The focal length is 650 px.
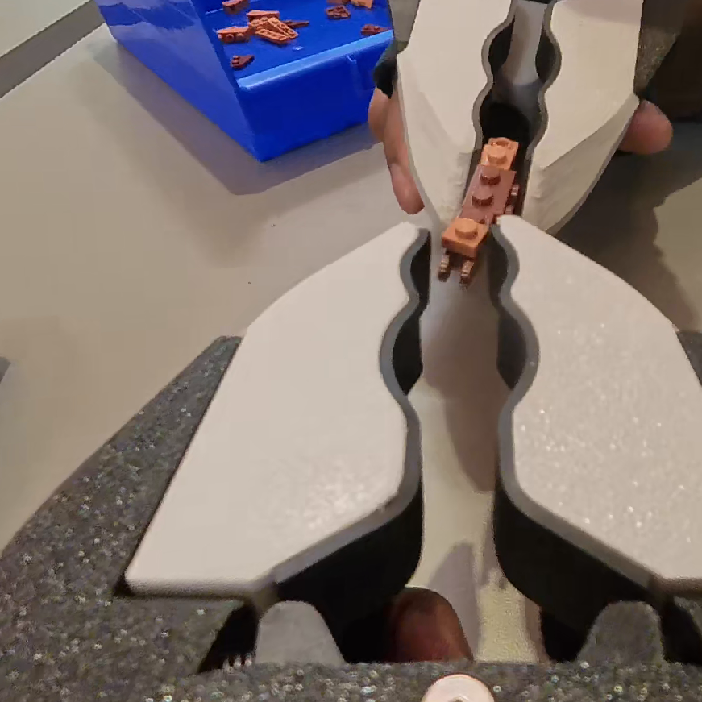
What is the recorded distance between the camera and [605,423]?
0.08 meters

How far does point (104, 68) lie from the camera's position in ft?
1.61

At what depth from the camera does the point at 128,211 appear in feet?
1.14

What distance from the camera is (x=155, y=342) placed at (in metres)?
0.27

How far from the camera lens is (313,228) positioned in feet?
1.02

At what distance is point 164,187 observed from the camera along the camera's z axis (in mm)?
359

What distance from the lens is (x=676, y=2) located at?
0.17m

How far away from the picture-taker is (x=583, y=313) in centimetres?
9.5
